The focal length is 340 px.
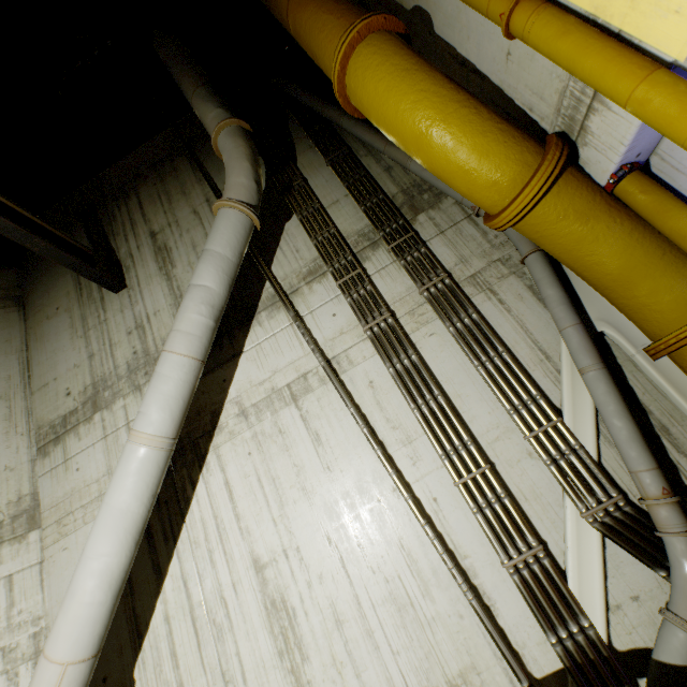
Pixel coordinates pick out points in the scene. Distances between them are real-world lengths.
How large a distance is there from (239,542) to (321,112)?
21.8ft

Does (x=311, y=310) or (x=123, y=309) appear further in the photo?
(x=123, y=309)

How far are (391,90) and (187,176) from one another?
16.9ft

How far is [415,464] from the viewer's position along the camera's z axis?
4043mm

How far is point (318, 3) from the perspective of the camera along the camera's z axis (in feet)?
12.9

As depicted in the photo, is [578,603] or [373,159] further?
[373,159]

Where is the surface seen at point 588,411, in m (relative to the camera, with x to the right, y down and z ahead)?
(2.62, 0.73, 3.66)

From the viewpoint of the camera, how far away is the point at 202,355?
4.09 metres

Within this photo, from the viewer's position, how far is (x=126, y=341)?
5918 mm

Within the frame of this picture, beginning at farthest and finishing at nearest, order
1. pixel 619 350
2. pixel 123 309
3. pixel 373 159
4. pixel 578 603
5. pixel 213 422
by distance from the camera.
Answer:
1. pixel 123 309
2. pixel 373 159
3. pixel 213 422
4. pixel 619 350
5. pixel 578 603

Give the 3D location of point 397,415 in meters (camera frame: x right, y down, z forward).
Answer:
(0.68, 0.90, 4.28)

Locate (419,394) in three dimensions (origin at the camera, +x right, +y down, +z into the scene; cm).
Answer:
(92, 62, 416)

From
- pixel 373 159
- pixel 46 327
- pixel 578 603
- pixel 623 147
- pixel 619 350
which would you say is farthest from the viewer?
pixel 46 327

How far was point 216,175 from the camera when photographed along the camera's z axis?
6699 mm

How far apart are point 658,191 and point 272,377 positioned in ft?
15.1

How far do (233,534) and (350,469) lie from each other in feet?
5.64

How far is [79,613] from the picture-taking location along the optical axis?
3.26 meters

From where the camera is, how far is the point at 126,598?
4.46 m

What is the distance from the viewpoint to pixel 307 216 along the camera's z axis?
5539mm

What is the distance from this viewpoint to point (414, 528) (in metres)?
3.83

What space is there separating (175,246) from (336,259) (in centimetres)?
329

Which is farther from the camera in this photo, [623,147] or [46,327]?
[46,327]

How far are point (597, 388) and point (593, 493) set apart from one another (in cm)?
105
